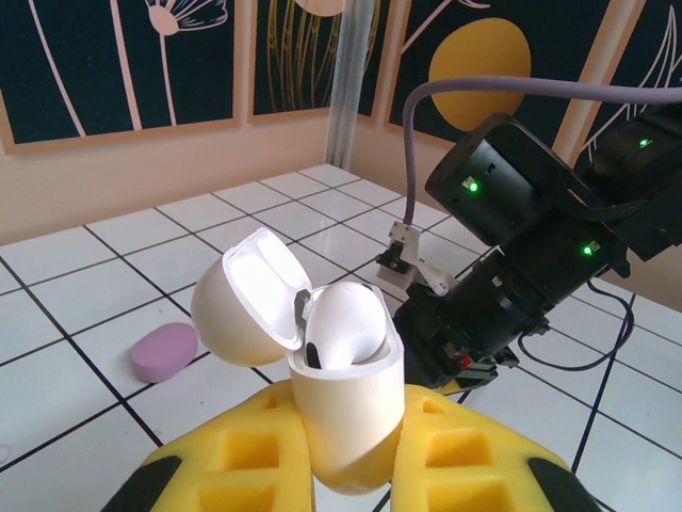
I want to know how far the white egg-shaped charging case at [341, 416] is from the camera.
7.0cm
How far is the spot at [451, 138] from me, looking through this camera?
77.5cm
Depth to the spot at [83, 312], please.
41.6cm
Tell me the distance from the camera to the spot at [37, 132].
48.1cm
